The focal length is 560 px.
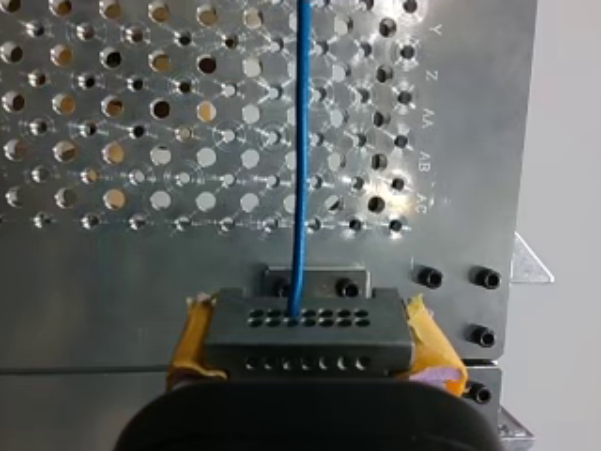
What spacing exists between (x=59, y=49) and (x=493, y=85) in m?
0.194

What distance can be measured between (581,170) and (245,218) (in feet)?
0.612

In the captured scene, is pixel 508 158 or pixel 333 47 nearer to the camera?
pixel 333 47

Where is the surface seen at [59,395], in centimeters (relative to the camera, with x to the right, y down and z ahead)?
(-11.1, 7.8, 25.9)

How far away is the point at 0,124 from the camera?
24.0 centimetres

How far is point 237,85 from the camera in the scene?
25.2 cm

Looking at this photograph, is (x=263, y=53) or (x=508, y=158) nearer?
(x=263, y=53)

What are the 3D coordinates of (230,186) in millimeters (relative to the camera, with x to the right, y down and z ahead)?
(-32, -18, 258)

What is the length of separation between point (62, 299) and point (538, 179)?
24.7cm

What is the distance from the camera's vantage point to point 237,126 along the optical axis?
25.5 cm

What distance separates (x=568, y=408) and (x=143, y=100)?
0.297m

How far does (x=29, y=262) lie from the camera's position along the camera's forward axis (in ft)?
0.817

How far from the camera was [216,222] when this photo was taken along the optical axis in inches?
10.20

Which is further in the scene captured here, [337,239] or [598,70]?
[598,70]

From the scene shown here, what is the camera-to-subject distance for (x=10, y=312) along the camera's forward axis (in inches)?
9.87

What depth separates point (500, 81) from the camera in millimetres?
270

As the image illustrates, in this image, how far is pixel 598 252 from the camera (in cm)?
32.1
